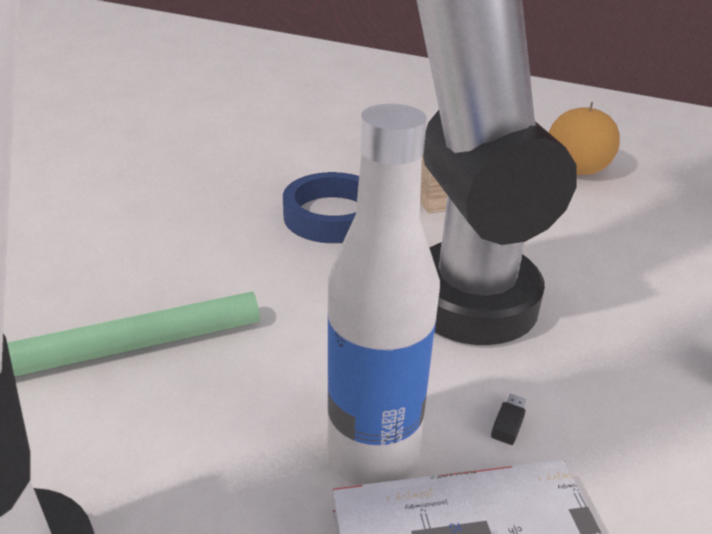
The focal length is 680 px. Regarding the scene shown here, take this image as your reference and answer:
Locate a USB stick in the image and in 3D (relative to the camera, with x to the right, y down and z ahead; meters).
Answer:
(509, 419), at (0.103, 0.102, 0.457)

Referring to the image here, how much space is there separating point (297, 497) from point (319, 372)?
4.28 inches

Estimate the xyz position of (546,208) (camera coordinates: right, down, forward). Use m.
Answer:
(0.133, -0.041, 0.475)

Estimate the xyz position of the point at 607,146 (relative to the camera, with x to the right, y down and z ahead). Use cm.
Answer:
(26.8, -12.8, 72.7)

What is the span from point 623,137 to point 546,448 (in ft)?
1.767

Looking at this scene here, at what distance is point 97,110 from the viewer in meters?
0.884

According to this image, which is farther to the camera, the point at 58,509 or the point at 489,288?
the point at 489,288

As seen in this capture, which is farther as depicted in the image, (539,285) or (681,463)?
(539,285)

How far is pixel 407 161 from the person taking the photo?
31.1 cm

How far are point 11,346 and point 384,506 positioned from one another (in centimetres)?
28.6

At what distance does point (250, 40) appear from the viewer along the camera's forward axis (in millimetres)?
1138

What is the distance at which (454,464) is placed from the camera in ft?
1.439

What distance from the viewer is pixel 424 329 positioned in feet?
1.181

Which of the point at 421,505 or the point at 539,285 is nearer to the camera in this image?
the point at 421,505

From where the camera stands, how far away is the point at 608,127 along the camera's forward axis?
727 millimetres

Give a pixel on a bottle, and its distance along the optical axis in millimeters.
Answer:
[382,308], 341 millimeters

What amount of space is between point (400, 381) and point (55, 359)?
0.867ft

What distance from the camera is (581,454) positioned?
0.448 metres

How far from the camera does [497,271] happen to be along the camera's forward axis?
51.5cm
